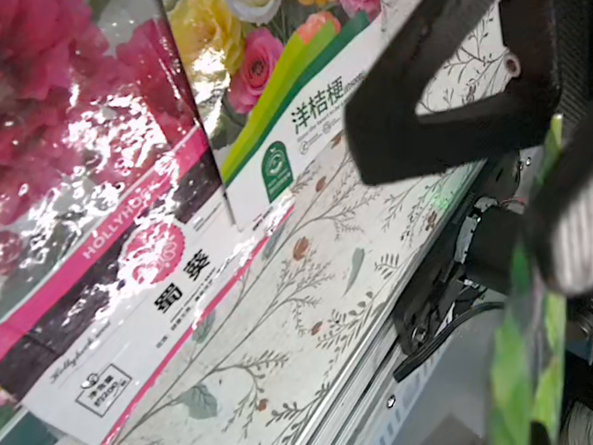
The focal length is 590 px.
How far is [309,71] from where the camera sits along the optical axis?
0.278 m

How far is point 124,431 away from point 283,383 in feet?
0.316

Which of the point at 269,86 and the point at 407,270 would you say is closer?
the point at 269,86

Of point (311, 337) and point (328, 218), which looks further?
point (311, 337)

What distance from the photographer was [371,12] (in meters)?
0.296

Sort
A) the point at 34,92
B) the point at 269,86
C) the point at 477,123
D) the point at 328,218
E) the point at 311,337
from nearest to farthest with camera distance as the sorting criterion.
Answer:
the point at 477,123 → the point at 34,92 → the point at 269,86 → the point at 328,218 → the point at 311,337

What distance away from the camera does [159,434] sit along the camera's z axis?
0.295m

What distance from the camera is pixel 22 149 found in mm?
203

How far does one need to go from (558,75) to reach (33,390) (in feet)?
0.635

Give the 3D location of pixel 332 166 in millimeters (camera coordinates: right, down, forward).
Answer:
(20, -28, 324)

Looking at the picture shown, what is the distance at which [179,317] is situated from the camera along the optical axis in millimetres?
274

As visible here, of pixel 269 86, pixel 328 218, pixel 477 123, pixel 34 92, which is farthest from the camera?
pixel 328 218

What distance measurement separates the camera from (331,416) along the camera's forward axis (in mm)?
411

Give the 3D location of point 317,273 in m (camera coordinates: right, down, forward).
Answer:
(0.014, 0.025, 0.347)

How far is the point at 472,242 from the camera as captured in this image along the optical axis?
46.5cm

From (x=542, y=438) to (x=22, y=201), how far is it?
0.557 feet

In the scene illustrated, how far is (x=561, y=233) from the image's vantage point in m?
0.076

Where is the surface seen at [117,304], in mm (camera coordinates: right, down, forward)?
(-57, 25, 249)

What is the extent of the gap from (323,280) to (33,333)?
15.3cm

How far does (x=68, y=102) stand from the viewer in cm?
20.6

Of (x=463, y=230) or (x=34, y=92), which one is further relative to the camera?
(x=463, y=230)

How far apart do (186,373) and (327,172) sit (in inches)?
4.09
